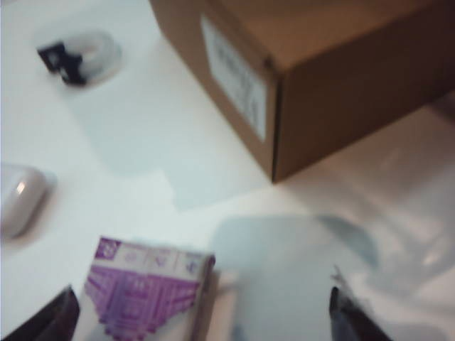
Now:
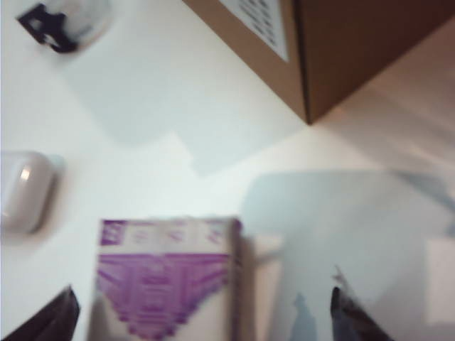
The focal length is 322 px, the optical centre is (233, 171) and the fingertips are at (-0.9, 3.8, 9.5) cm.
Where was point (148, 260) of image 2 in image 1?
[133, 277]
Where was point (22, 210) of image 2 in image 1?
[12, 216]
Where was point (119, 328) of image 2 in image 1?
[97, 328]
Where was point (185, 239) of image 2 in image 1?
[167, 265]
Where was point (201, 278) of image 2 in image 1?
[174, 299]
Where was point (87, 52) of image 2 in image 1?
[94, 89]
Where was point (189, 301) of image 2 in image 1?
[160, 315]
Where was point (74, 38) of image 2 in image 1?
[85, 76]
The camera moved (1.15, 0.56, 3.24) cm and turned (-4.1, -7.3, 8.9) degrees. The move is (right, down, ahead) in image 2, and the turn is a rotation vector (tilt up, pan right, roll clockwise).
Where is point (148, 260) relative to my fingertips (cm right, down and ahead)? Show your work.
Same point in image 1: (133, 277)
Lens distortion: small
Corrected for the turn = (133, 277) rotated by (4.1, 7.3, -8.9) degrees = (193, 260)
Parallax in x = 193 - 148 = 45 px
Pixels from centre = 193 - 233 = -40 px
Depth = (focal length * move right - pixels from centre * move ahead) / parallax = (322 * 1.15 - (-40) * 3.24) / 45 = (370.3 - (-129.6)) / 45 = 499.9 / 45 = 11.1 cm
Right of the camera = (x - centre x) * depth / focal length = (148 - 233) * 11.1 / 322 = -2.9 cm
Down from the camera = (y - centre y) * depth / focal length = (260 - 171) * 11.1 / 322 = 3.1 cm
From the fingertips = (right, down, depth) - fingertips = (-2.9, 3.1, 11.1) - (-0.9, 3.8, 9.5) = (-2.0, -0.7, 1.6) cm
If I closed now, would that point be between the fingertips? no
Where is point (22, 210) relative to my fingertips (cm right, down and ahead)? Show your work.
Same point in image 1: (12, 216)
Lens distortion: small
Corrected for the turn = (12, 216) rotated by (4.1, 7.3, -8.9) degrees = (76, 218)
Parallax in x = 76 - 22 = 54 px
Pixels from centre = 76 - 233 = -157 px
Depth = (focal length * move right - pixels from centre * move ahead) / parallax = (322 * 1.15 - (-157) * 3.24) / 54 = (370.3 - (-508.68)) / 54 = 878.98 / 54 = 16.3 cm
Right of the camera = (x - centre x) * depth / focal length = (22 - 233) * 16.3 / 322 = -10.7 cm
Down from the camera = (y - centre y) * depth / focal length = (210 - 171) * 16.3 / 322 = 2.0 cm
From the fingertips = (right, down, depth) - fingertips = (-10.7, 2.0, 16.3) - (-0.9, 3.8, 9.5) = (-9.8, -1.8, 6.8) cm
If I closed now, would that point be between the fingertips? no
